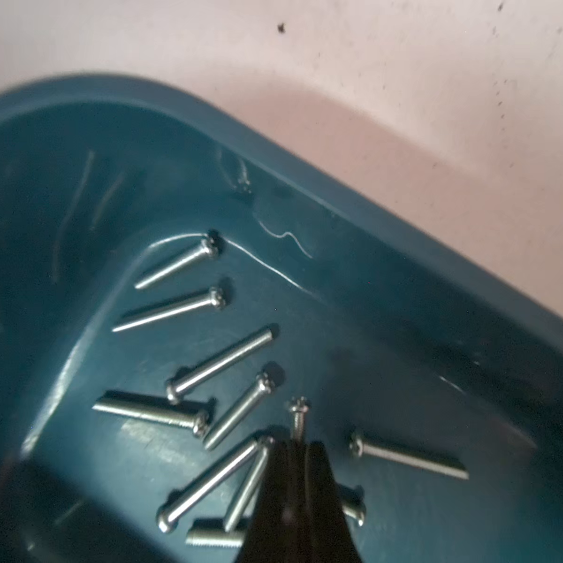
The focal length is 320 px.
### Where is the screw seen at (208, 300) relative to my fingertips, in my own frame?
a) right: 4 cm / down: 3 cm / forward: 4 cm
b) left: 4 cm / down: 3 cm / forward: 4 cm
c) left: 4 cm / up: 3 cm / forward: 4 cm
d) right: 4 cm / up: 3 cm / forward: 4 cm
c

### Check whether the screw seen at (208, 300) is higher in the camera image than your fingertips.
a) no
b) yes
b

